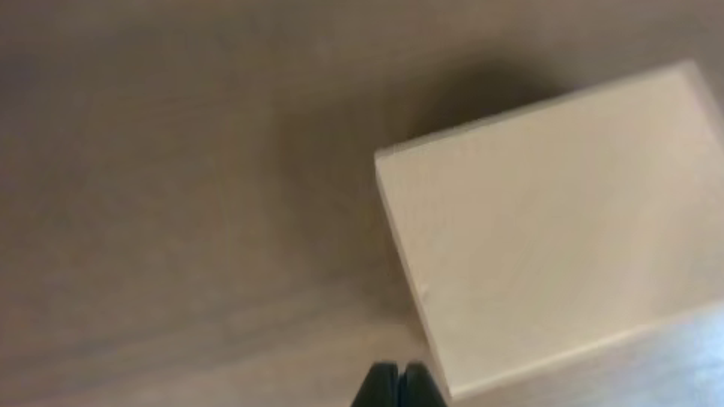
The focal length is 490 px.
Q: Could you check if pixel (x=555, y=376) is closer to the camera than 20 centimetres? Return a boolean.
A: false
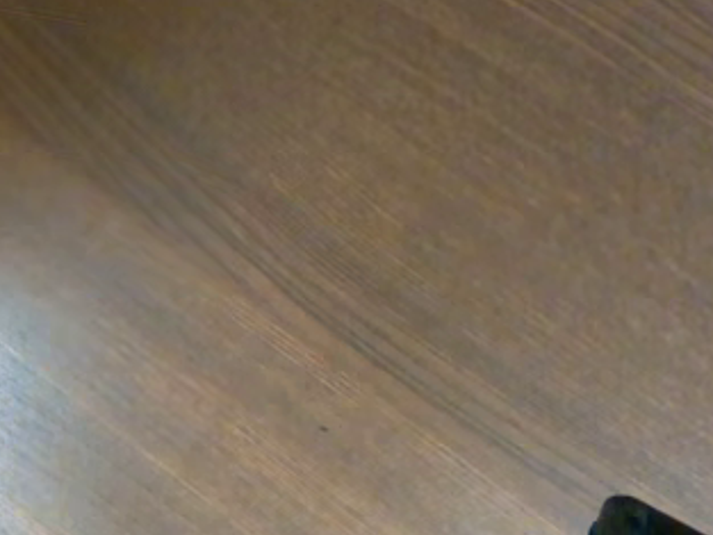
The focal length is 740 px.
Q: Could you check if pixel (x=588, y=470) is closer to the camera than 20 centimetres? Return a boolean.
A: false
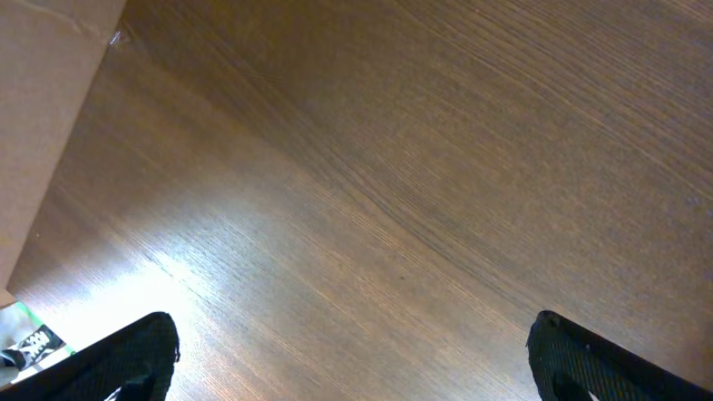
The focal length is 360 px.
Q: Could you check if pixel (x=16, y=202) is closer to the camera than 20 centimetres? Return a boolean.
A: false
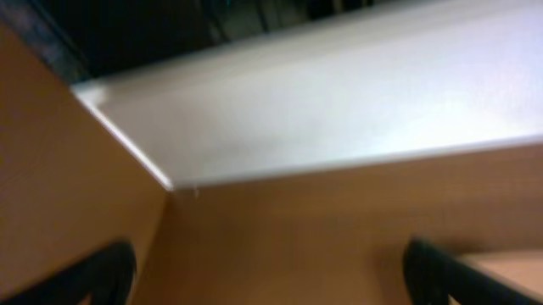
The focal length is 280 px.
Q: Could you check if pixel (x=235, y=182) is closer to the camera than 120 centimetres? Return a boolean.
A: true
